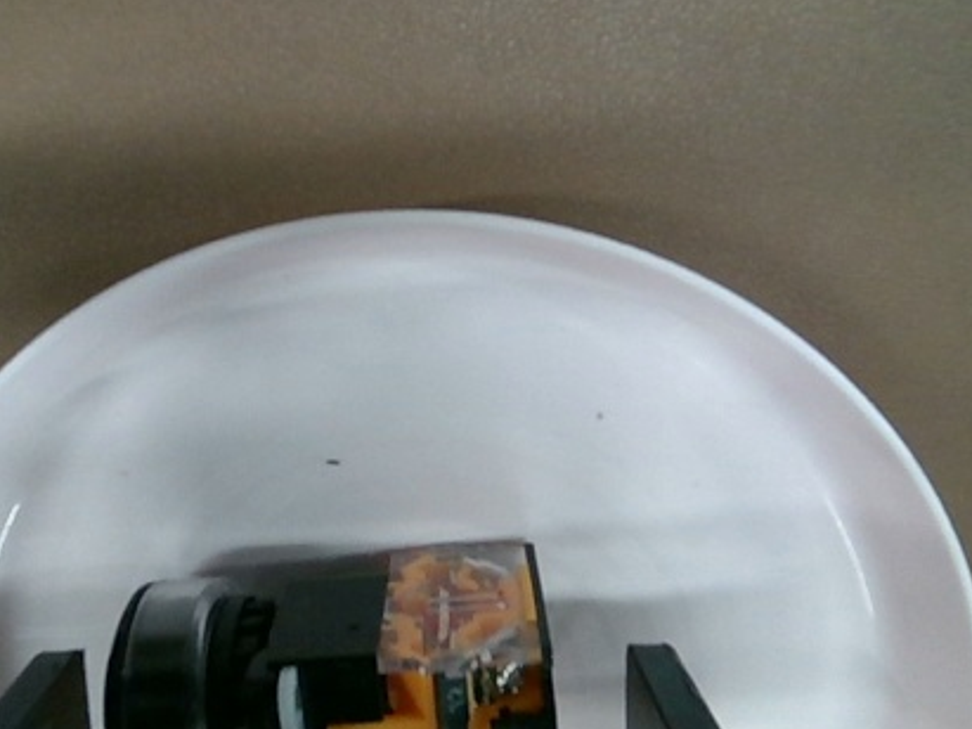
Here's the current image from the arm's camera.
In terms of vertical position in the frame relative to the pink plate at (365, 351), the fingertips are further down.
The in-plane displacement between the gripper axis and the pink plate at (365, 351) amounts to 0.1 in right and 2.3 in up.
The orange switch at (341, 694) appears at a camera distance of 5.1 in.
